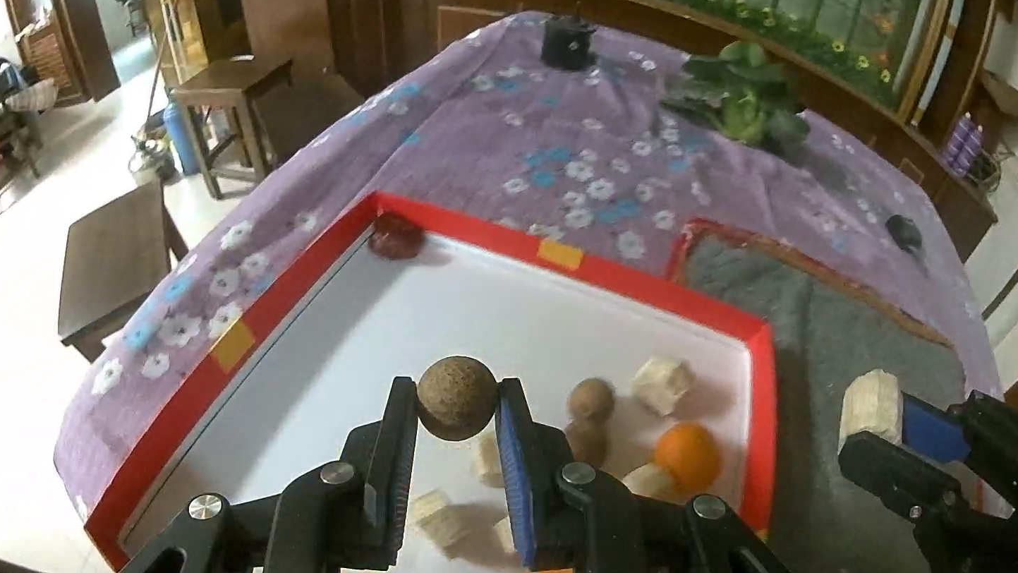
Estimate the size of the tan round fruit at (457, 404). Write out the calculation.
Real span ≈ 2.3 cm
Endpoints: (457, 356), (457, 440)
Span in pixels = 440 - 356 = 84 px
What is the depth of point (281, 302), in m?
0.224
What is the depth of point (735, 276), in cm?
26.3
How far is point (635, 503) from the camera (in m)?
0.069
